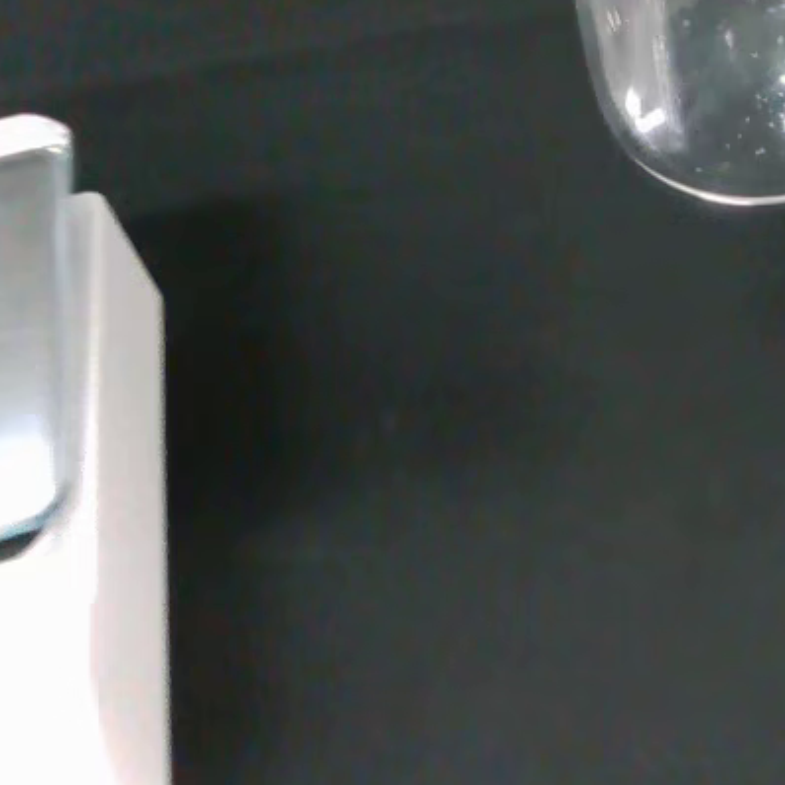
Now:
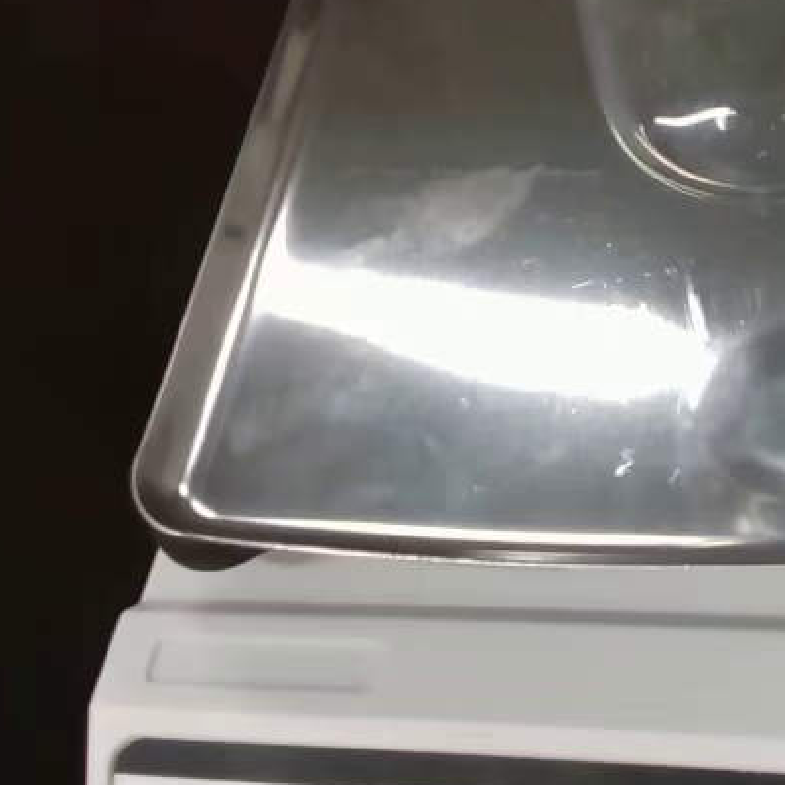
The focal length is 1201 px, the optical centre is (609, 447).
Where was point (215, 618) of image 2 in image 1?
out of view
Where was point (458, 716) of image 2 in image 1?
out of view
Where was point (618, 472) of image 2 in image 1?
out of view
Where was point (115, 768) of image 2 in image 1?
out of view
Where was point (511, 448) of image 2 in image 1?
out of view
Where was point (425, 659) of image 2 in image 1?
out of view
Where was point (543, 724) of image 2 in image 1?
out of view
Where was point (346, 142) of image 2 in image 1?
out of view
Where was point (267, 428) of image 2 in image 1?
out of view
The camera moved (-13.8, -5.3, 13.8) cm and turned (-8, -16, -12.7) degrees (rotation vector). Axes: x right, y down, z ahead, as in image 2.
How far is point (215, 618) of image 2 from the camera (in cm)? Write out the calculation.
Same point in image 1: out of view, so can't triangulate
Estimated depth ≈ 20.8 cm
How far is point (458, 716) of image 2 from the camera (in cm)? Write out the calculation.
Same point in image 1: out of view, so can't triangulate
Estimated depth ≈ 18.9 cm
